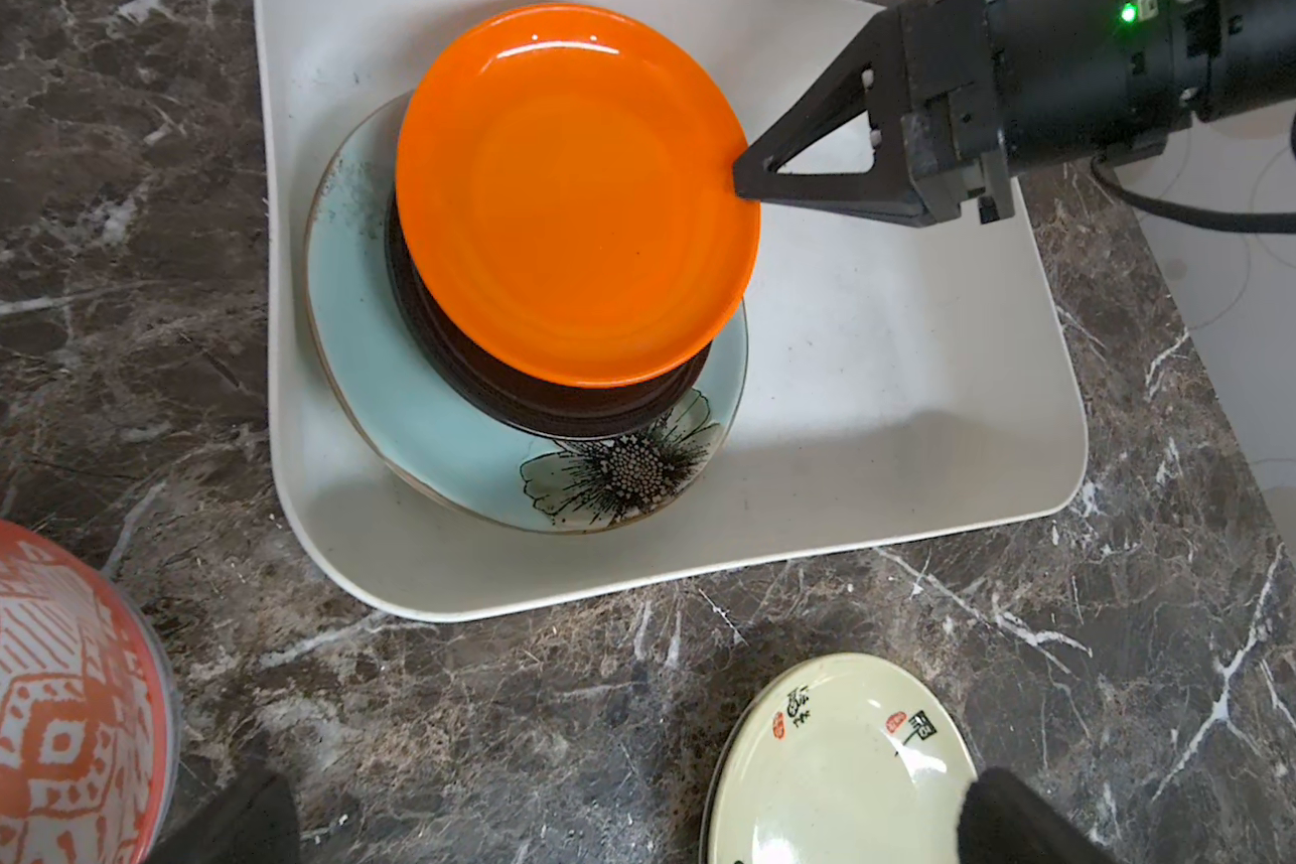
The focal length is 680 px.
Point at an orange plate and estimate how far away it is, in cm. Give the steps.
Location: (584, 235)
Endpoints: (537, 6), (614, 386)
Size in the image = sqrt((614 - 537)^2 + (386 - 6)^2) = 388 px
True size: about 15.2 cm
Depth = focal length * true size / size in the image = 680 * 15.2 / 388 = 26.6 cm
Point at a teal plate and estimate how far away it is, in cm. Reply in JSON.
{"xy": [530, 482], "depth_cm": 27.8}
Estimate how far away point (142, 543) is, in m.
0.23
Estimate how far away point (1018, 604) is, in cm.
39.6
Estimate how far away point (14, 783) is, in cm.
17.9
